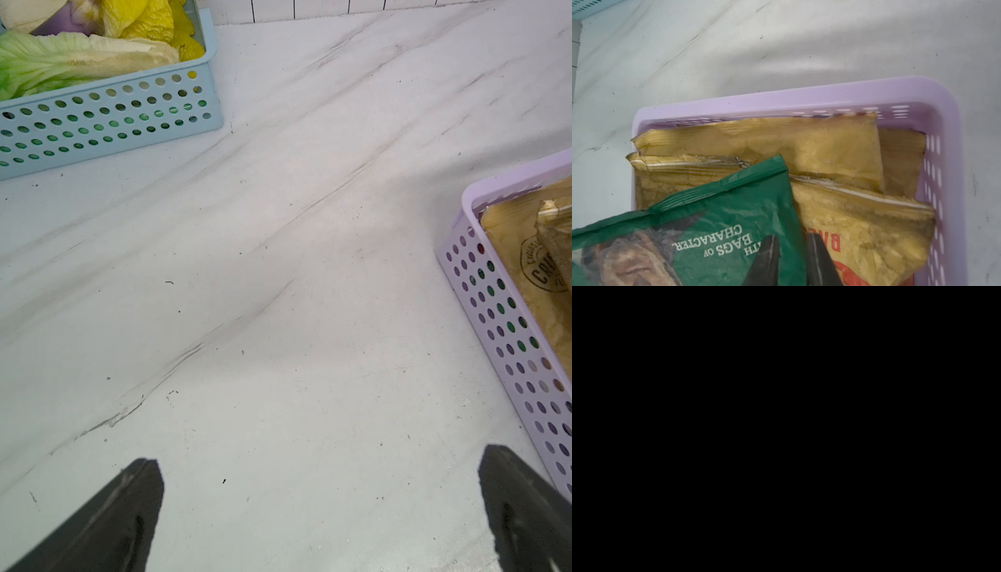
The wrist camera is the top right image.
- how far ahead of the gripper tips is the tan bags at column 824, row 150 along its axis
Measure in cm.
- About 4.8 cm.
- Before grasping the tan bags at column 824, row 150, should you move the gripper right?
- Yes.
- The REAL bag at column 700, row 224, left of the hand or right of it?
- Left, I think.
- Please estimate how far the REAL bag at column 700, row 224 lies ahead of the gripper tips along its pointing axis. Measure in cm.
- That'd be 3.4 cm.
